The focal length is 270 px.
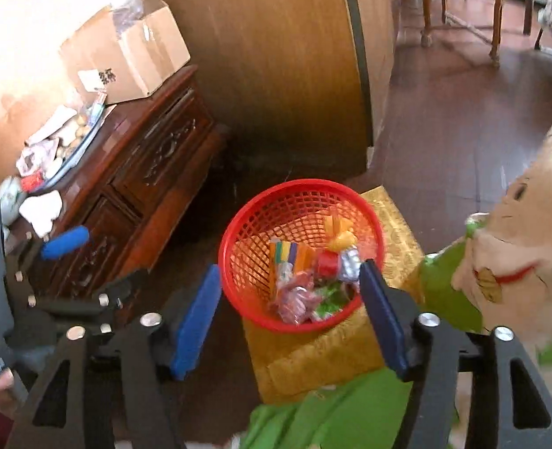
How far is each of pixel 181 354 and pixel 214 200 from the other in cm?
87.6

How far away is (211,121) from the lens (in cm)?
71.0

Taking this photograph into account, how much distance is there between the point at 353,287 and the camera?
391 millimetres

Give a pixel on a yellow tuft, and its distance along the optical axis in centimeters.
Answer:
(341, 234), 37.8 centimeters

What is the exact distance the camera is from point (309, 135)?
2.477 feet

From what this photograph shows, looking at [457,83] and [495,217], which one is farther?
[457,83]

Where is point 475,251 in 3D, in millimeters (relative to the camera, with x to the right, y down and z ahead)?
(181, 30, 199)

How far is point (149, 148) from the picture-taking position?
55.7 centimetres

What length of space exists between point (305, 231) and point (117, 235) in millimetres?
406

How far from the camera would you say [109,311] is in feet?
0.490

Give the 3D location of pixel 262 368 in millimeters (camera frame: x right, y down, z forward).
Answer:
(-26, 255, 432)

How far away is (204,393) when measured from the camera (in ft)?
1.965

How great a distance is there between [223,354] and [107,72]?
787 mm

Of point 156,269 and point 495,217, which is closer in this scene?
point 495,217

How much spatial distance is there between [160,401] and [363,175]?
82.1 centimetres

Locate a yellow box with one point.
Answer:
(312, 356)

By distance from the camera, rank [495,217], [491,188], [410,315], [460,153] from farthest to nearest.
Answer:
1. [460,153]
2. [491,188]
3. [495,217]
4. [410,315]

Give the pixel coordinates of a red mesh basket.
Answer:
(246, 219)

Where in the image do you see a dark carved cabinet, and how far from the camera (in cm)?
(149, 161), 56.3 cm

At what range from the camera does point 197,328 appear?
87 millimetres

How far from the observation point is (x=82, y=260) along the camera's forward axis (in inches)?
17.77
